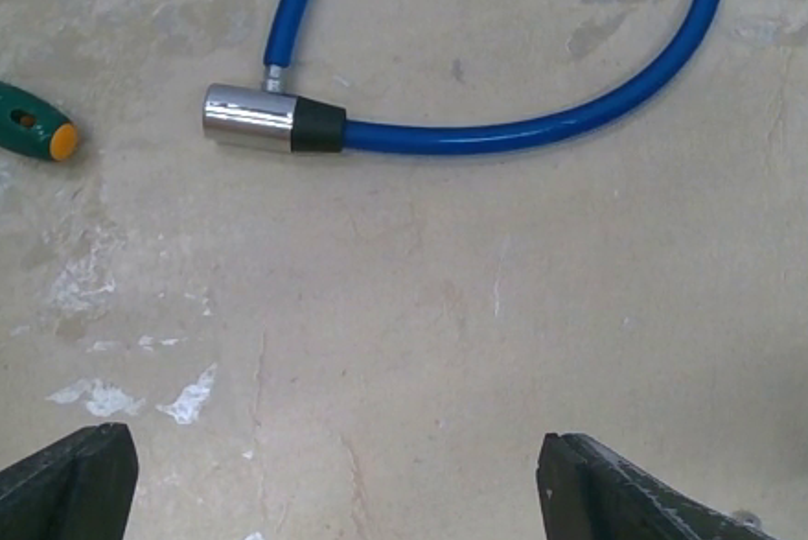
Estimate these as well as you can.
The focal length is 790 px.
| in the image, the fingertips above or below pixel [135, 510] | above |
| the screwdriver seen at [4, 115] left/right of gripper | left |
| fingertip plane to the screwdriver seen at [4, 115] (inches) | 8.2 |
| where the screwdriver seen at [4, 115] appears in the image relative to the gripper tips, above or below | above |
